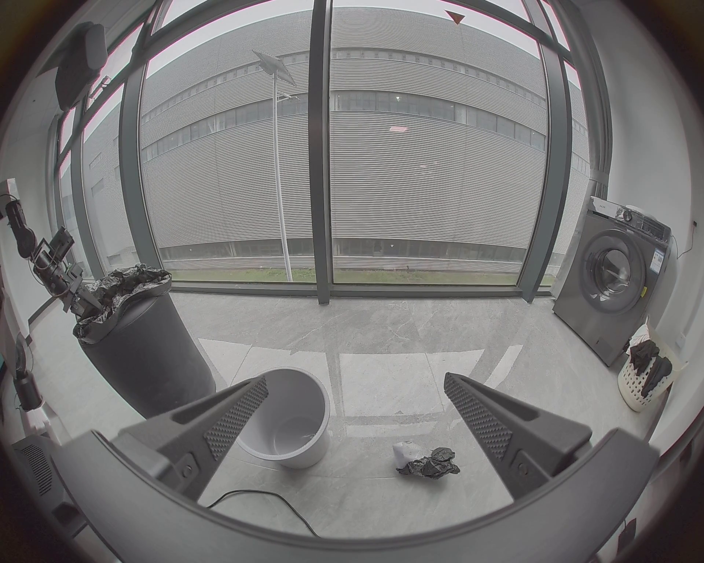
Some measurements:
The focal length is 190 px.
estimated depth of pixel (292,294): 113 centimeters
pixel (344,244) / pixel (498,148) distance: 106 centimeters
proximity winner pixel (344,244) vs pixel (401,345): pixel (401,345)
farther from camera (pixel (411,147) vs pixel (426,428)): pixel (411,147)
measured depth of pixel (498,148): 75 centimeters
